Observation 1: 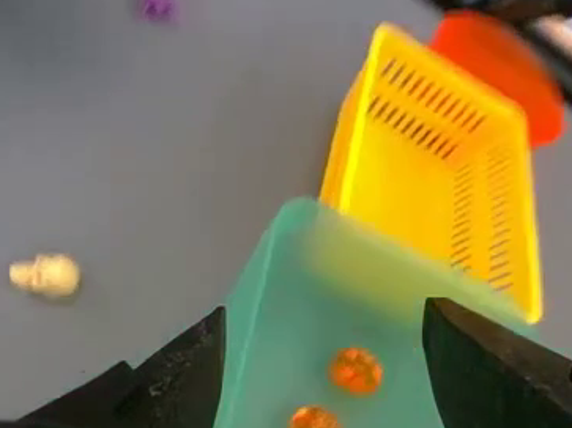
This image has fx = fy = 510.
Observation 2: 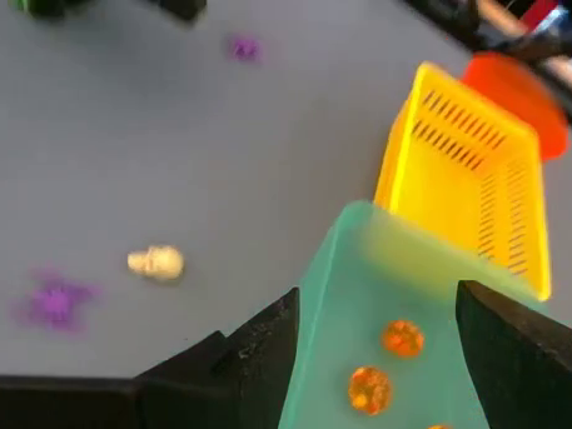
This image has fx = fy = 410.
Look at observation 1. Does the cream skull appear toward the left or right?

left

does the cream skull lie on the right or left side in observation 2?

left

